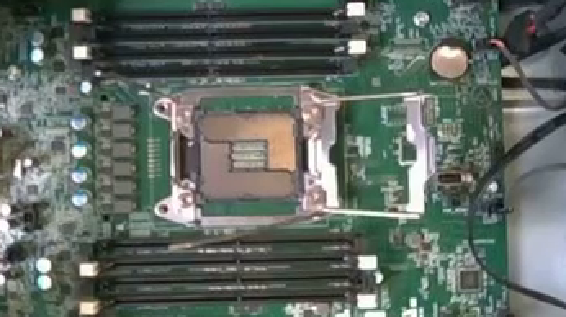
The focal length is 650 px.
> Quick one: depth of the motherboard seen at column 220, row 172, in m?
approximately 0.356 m
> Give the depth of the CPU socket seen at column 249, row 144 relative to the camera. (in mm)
approximately 357 mm
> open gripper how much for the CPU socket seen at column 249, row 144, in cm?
approximately 8.7 cm
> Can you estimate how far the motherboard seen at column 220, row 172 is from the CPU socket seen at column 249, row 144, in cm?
approximately 2.2 cm
